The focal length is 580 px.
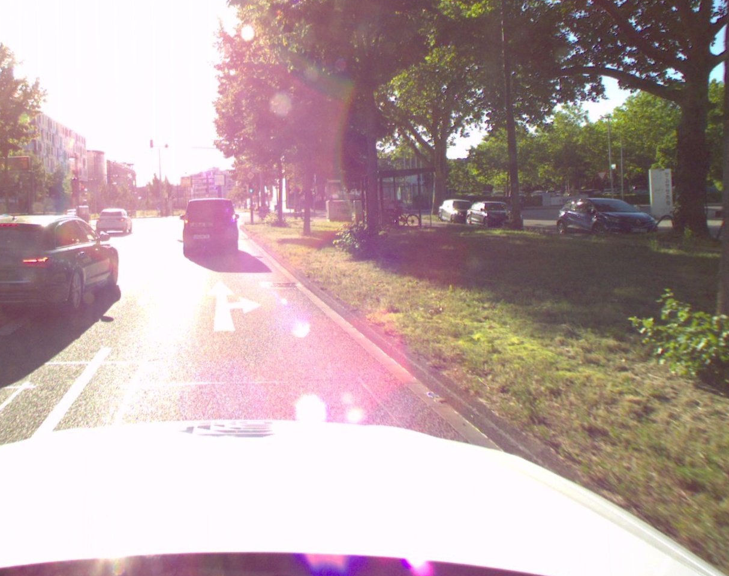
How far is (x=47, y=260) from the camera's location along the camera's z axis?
681 cm

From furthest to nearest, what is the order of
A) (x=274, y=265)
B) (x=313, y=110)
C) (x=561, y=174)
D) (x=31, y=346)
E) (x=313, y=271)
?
(x=561, y=174) > (x=313, y=110) > (x=274, y=265) > (x=313, y=271) > (x=31, y=346)

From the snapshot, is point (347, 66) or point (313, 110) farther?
point (313, 110)

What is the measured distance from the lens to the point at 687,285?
9.57 meters

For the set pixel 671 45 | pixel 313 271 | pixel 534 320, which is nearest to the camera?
pixel 534 320

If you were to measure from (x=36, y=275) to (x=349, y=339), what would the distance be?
12.9ft

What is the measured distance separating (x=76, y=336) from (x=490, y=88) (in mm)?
27540

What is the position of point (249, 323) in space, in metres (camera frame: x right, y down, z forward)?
(-1.60, 0.49, 7.93)

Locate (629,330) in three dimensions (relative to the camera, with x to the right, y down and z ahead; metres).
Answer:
(2.32, 0.33, 6.28)

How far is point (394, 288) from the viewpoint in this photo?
9.94 meters

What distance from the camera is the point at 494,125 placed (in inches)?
1231

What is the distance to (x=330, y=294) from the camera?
987 cm

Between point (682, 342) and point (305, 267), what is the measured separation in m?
8.98

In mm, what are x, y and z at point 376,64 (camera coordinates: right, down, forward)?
(251, -5090, 13401)

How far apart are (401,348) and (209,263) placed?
10.8 m

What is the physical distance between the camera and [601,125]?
79.6 meters

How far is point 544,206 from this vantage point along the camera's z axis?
67894 mm

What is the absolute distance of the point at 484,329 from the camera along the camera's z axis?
22.7ft

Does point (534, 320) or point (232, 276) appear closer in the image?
point (534, 320)

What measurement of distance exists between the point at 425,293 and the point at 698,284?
3.74 m

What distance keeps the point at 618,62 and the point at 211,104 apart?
66.7 ft

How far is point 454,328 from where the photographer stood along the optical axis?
6.99 m
